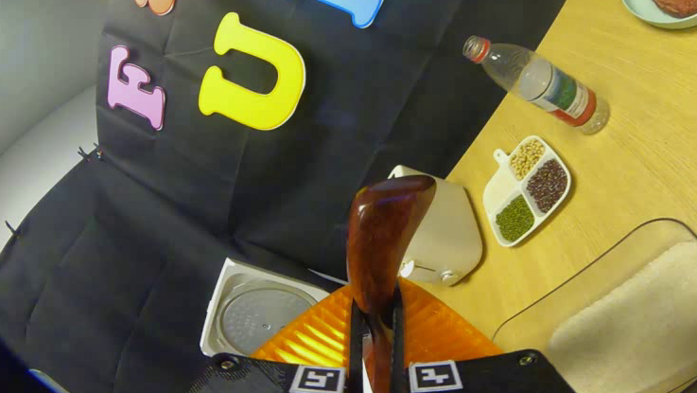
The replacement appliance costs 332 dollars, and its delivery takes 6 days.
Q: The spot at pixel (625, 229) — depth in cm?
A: 23.2 centimetres
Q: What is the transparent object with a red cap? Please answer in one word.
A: Bottle
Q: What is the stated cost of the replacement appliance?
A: The replacement appliance costs 332 dollars.
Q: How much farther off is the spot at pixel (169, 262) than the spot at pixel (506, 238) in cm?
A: 63.8 centimetres
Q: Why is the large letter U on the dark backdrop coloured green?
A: It is yellow, not green.
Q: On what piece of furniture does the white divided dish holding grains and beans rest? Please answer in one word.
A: Table
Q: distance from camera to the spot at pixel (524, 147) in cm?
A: 45.1 centimetres
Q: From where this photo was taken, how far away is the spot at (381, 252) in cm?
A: 10.2 centimetres
